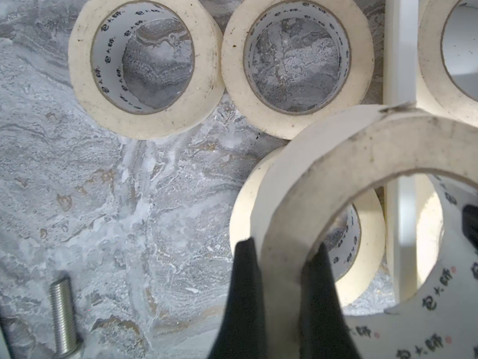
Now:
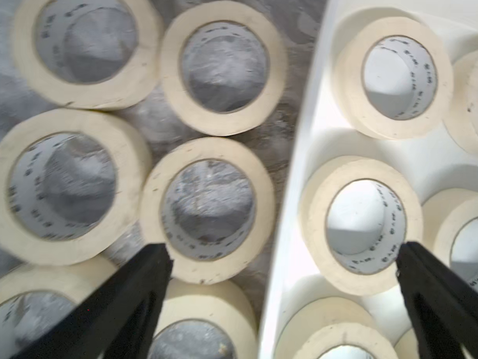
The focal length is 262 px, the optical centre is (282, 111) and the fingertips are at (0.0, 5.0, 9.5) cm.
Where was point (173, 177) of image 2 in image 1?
[250, 31]
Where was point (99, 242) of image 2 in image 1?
[188, 110]
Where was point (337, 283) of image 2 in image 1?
[468, 118]
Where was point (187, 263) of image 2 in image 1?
[284, 119]
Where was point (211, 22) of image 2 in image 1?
out of view
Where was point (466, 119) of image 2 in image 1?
out of view
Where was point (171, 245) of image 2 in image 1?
[263, 103]
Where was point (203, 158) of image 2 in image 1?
[278, 2]
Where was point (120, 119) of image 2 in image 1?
out of view
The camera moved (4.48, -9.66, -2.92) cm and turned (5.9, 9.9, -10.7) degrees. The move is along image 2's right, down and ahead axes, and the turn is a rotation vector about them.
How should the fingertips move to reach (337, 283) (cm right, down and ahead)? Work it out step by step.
Match in image 1: (468, 118)
Lens distortion: small, but non-square pixels can throw off triangulation
Depth: about 23.5 cm
Right of the camera: about 4.9 cm
Down from the camera: about 14.5 cm
From the fingertips = (right, down, depth) - fingertips = (4.9, 14.5, 23.5) - (0.0, 5.0, 9.5) = (4.9, 9.5, 14.0) cm
If I closed now, would that point be between the fingertips? no
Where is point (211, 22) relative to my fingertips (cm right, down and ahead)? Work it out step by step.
Match in image 1: out of view, so can't triangulate
Depth: about 23.9 cm
Right of the camera: about -6.5 cm
Down from the camera: about -7.5 cm
From the fingertips = (right, down, depth) - fingertips = (-6.5, -7.5, 23.9) - (0.0, 5.0, 9.5) = (-6.5, -12.5, 14.4) cm
If I closed now, would that point be between the fingertips? no
